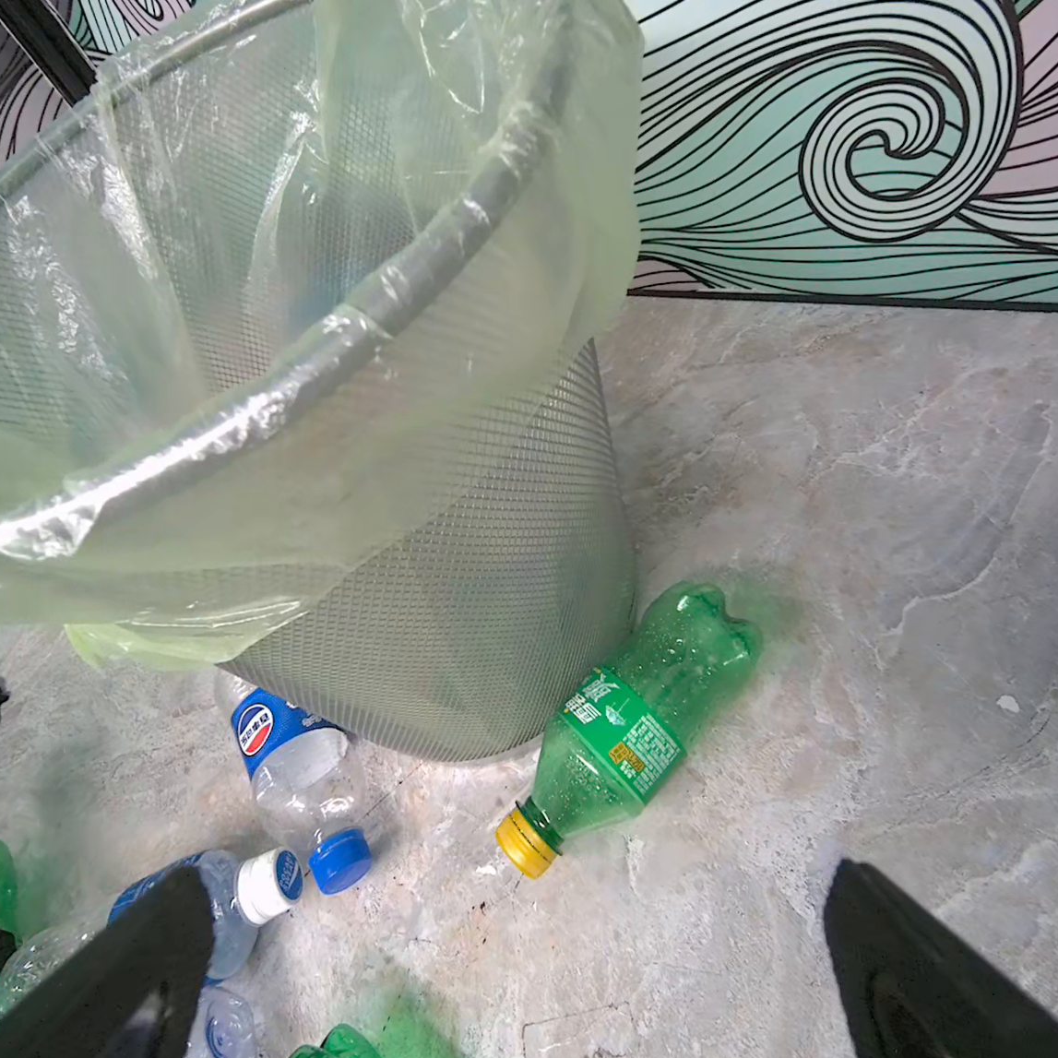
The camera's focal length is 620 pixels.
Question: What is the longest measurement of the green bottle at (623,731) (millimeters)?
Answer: around 156mm

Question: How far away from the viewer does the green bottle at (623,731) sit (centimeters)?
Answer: around 29.1cm

